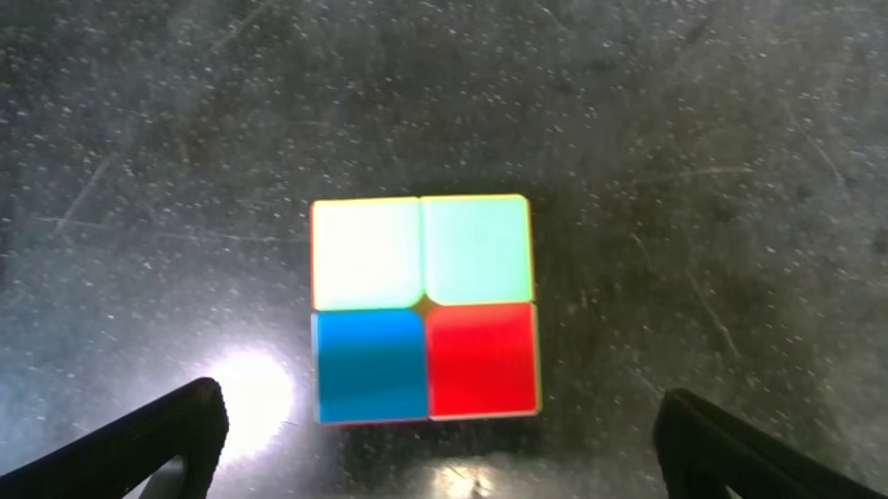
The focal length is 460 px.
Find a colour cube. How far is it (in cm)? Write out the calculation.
Position in the image: (423, 320)
Opposite edges: (418, 199), (429, 418)
Size in pixels = √((429 - 418)² + (418 - 199)²) = 219 px
True size ≈ 5.3 cm
Distance from the camera = focal length · true size / size in pixels = 460 · 5.3 / 219 = 11.1 cm
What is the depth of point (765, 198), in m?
0.158
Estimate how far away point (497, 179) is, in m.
0.156
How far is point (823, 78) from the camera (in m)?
0.163
